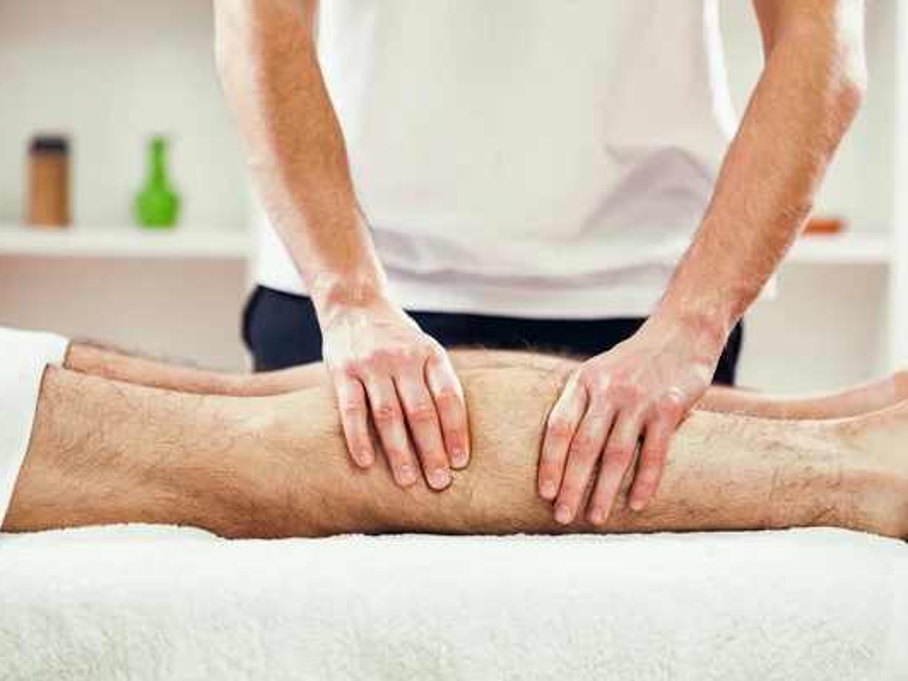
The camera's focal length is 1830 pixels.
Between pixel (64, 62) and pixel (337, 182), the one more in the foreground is pixel (337, 182).
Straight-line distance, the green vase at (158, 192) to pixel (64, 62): 0.40 m.
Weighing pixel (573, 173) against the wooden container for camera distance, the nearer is pixel (573, 173).
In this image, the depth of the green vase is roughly 3.67 m.
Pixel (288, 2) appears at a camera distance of 2.45 m.
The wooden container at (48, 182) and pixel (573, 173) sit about 1.45 m from each other.
